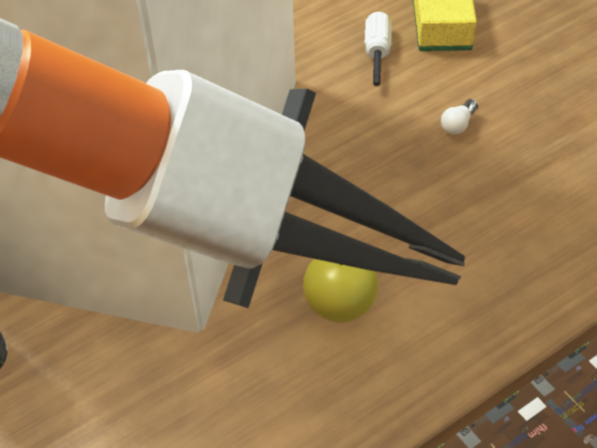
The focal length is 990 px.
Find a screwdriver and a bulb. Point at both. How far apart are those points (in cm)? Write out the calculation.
Screwdriver: at (378, 41), depth ≈ 100.9 cm
Bulb: at (458, 117), depth ≈ 93.9 cm
Difference across the image ≈ 11.0 cm
Depth difference = 100.9 - 93.9 = 7.0 cm
Straight-line distance = √(difference across the image² + depth difference²) = √(11.0² + 7.0²) = 13.0 cm
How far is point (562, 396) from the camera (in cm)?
168.5
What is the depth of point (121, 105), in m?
0.362
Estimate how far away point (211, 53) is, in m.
0.702
